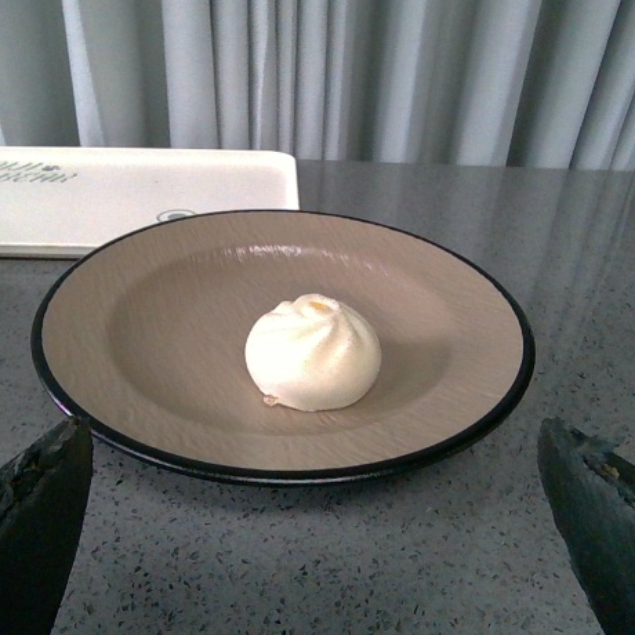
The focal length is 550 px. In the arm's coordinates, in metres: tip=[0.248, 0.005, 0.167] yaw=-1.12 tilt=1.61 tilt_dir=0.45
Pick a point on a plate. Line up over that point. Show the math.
Plate: pixel (140, 331)
Where the gripper would land: below the picture
Gap right in the picture: about -0.071 m
Gap up in the picture: about 0.163 m
Picture right, in the arm's axes = (cos(yaw), sin(yaw)) = (cos(-1.12), sin(-1.12)) = (0.436, -0.900)
Picture up, in the arm's axes = (-sin(yaw), cos(yaw)) = (0.900, 0.436)
Move = gap right * picture right + gap up * picture up = -0.071 * (0.436, -0.900) + 0.163 * (0.900, 0.436) = (0.116, 0.135) m
New position = tip + move = (0.248, 0.005) + (0.116, 0.135) = (0.364, 0.140) m
Length of the move = sqrt(0.116^2 + 0.135^2) = 0.178 m
Lined up before the move (within 0.02 m)? 0.178 >= 0.02, so no
